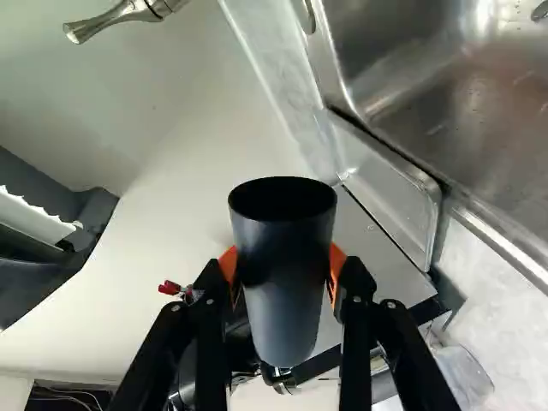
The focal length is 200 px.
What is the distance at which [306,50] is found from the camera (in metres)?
0.35

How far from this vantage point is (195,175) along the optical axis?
0.51 meters

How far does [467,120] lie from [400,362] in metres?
0.30

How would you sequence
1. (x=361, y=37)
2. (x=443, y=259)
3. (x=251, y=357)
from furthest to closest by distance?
(x=251, y=357) > (x=443, y=259) > (x=361, y=37)

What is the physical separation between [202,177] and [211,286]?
1.465 ft

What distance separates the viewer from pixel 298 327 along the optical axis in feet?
0.52

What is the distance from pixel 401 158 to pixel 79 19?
51.7 cm

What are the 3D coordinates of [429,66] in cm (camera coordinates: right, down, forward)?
(21.7, -21.7, 29.5)

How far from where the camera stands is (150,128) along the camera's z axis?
0.42 metres

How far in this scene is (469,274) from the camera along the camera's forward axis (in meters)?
0.28

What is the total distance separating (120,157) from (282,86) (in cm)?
37.8

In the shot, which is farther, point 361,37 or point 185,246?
point 185,246

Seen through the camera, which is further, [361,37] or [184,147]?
[184,147]

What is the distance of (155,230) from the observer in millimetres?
590

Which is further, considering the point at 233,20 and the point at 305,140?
the point at 305,140

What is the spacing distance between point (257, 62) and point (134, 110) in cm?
25.3

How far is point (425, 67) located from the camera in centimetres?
29.7

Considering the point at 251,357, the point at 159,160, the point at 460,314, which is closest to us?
the point at 460,314

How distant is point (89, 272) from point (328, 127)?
814mm

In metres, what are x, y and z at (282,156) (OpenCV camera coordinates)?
(0.002, -0.152, 0.546)

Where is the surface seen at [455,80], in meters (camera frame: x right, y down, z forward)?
(0.242, -0.187, 0.279)

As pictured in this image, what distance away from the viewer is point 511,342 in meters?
0.27

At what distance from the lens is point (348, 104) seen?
33.5 centimetres
